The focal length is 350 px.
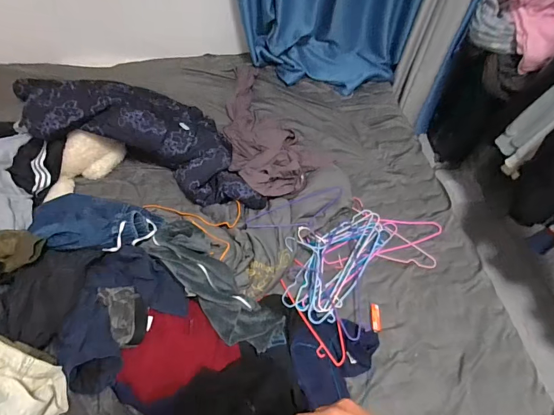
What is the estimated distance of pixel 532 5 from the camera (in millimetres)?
1449

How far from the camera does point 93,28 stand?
1987 mm

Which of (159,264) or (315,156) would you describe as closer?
(159,264)

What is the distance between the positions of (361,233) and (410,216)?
0.749 ft

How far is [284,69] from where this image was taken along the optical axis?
1676 millimetres

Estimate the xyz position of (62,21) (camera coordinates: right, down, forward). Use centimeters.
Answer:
(-121.4, -105.0, 187.5)

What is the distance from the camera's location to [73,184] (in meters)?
1.261

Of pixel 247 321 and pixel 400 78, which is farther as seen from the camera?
pixel 400 78

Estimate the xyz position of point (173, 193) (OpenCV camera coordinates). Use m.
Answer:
(-0.394, -0.055, 1.295)

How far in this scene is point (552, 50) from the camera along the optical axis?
59.95 inches

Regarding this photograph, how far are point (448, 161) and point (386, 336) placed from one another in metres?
1.356

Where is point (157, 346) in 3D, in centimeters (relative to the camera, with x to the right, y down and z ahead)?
(-33.2, 38.3, 95.9)

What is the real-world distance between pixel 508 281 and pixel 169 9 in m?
2.395

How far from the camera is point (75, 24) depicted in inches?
75.69

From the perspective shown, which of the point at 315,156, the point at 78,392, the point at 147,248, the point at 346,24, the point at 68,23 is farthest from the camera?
the point at 68,23

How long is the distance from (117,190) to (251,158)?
51.8cm

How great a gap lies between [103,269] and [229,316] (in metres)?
0.394

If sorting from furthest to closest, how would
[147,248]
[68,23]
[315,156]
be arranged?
[68,23], [315,156], [147,248]

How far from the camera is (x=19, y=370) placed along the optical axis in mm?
804

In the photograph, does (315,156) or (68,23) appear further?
(68,23)

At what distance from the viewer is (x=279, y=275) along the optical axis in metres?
1.115

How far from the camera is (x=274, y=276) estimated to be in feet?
3.560

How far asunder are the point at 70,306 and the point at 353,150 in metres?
1.170
